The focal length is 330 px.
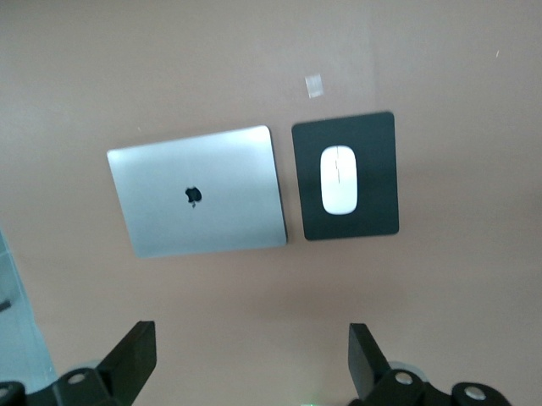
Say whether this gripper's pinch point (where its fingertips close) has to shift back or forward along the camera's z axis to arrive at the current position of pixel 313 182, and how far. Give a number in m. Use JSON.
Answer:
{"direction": "forward", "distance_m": 0.396}

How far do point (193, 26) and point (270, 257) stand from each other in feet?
1.350

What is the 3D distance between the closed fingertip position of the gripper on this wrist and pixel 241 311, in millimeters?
516

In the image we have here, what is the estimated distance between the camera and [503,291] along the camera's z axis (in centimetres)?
56.6

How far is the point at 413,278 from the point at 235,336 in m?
0.368

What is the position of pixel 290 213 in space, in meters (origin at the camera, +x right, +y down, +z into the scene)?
(0.029, 0.012, 0.583)

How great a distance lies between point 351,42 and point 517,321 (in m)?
0.559

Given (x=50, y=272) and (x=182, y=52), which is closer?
(x=182, y=52)

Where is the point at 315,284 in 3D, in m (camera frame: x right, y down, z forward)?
(0.078, 0.146, 0.615)

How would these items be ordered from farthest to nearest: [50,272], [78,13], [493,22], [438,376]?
[50,272], [438,376], [78,13], [493,22]

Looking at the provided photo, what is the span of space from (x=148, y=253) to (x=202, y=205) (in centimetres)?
16.0

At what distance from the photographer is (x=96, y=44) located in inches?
21.60

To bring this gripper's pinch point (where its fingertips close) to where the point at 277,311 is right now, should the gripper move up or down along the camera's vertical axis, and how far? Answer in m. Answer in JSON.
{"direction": "down", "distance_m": 0.144}

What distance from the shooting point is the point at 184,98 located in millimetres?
553

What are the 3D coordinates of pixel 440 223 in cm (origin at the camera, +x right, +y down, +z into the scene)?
(28.1, 2.9, 54.9)

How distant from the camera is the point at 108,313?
71.0 cm

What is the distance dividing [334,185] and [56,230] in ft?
1.864

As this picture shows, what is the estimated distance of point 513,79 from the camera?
474mm

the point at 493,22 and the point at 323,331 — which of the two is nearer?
the point at 493,22

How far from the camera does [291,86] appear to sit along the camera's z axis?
1.712 ft

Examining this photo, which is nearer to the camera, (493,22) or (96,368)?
(96,368)

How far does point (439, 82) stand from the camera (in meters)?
0.489

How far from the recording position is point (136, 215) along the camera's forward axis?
2.036 feet

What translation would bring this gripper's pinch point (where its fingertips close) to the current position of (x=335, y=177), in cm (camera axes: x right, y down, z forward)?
(11.5, -11.2, 38.7)

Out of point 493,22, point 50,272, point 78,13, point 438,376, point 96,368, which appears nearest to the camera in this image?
point 96,368

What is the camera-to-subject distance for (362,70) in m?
0.500

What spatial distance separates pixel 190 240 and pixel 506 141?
1.807ft
